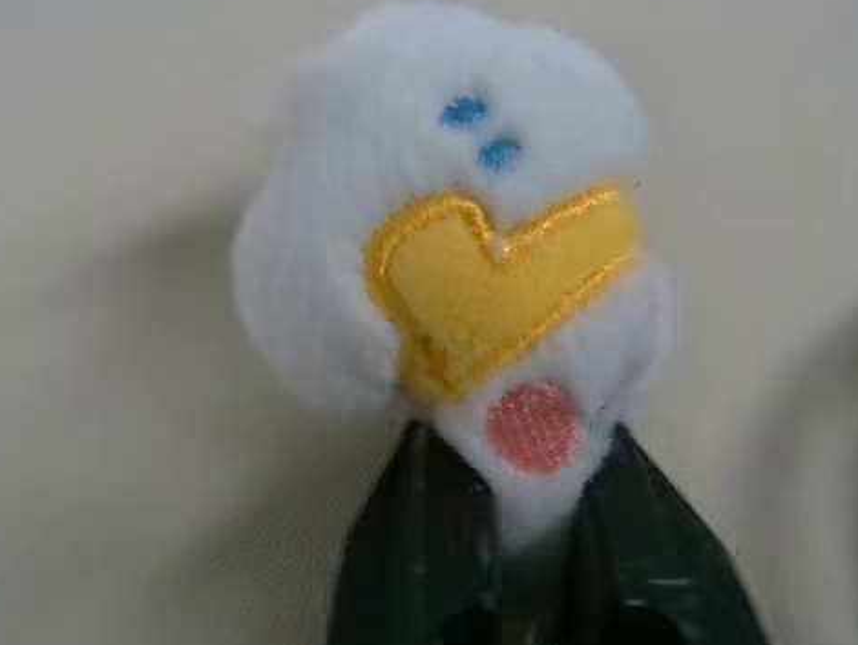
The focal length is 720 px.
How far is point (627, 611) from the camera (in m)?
0.062
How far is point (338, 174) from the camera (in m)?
0.075
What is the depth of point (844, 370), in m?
0.111
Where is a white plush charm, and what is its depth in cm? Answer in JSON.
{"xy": [444, 222], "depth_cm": 7.4}
